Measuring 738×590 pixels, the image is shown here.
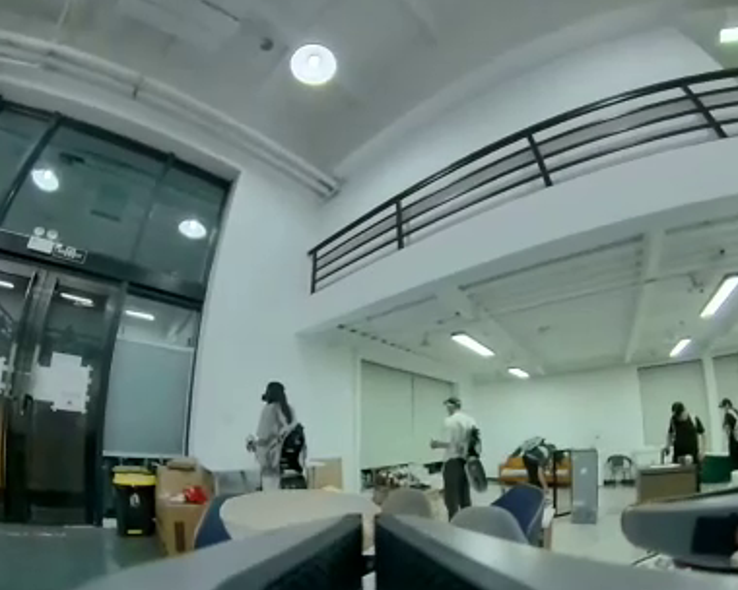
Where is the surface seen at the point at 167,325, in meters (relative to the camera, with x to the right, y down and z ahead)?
(-2.199, 0.234, 2.869)

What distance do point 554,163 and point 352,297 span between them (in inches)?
87.78

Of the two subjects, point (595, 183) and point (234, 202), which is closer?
point (595, 183)

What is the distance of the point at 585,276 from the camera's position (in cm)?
260.7

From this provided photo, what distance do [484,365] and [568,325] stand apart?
2.56 m

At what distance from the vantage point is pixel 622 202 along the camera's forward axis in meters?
1.61

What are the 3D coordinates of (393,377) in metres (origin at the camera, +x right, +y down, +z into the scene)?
(0.427, 1.424, 4.948)

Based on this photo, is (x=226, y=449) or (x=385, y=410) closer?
(x=226, y=449)

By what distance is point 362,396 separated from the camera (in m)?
4.28

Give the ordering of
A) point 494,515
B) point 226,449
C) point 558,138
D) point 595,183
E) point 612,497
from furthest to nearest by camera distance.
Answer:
point 612,497
point 226,449
point 558,138
point 595,183
point 494,515

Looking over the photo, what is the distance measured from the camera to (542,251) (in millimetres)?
2009

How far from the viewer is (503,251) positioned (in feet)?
6.92

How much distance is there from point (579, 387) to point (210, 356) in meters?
6.69

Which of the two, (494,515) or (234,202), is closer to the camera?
(494,515)

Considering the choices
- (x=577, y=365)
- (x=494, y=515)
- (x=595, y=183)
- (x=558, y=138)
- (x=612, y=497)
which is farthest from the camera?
(x=577, y=365)

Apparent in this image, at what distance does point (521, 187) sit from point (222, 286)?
3.16 metres

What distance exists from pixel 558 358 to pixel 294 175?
18.643 feet

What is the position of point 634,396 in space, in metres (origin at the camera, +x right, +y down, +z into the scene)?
(5.367, 1.718, 4.453)

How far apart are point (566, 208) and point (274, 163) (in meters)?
3.67

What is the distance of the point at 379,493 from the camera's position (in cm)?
361.1

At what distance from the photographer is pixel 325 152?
459.9cm

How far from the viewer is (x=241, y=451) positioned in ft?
8.79

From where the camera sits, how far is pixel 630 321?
3.40 m
